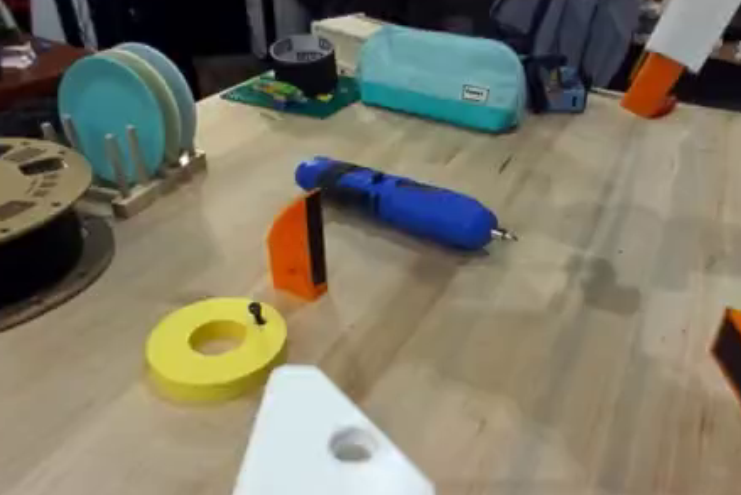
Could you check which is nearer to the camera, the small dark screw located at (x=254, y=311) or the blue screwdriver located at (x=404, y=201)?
the small dark screw
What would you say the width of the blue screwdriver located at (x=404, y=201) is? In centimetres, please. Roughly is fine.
5 centimetres
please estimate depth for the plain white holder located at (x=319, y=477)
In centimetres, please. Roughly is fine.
12 centimetres
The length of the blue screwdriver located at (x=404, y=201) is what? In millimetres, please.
215 millimetres
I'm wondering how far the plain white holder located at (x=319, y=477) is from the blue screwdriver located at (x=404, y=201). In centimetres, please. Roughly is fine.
43 centimetres
